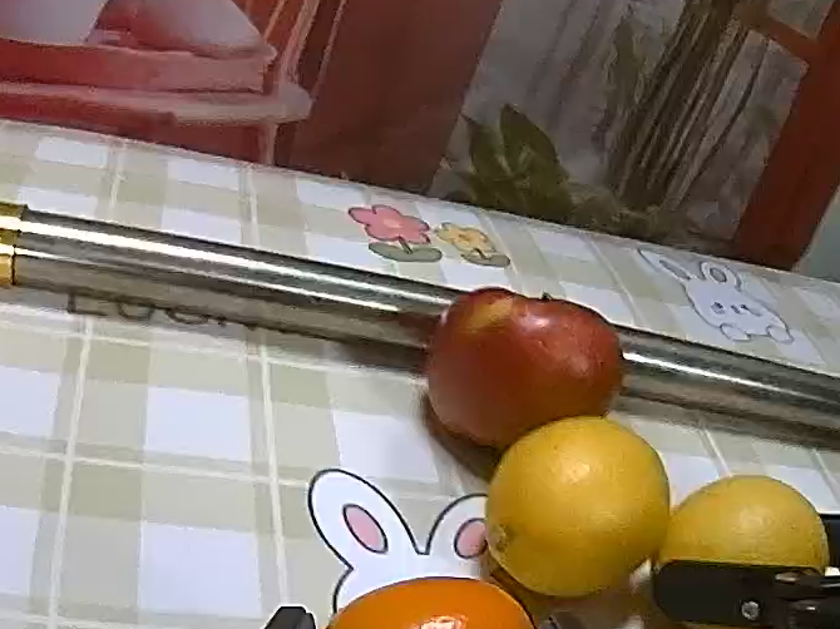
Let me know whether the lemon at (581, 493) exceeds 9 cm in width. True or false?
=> False
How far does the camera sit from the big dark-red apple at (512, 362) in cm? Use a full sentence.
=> The distance from the camera to the big dark-red apple at (512, 362) comes out to 31.1 cm.
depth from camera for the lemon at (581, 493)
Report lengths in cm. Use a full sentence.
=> The z-distance from the camera to the lemon at (581, 493) is 27.3 cm.
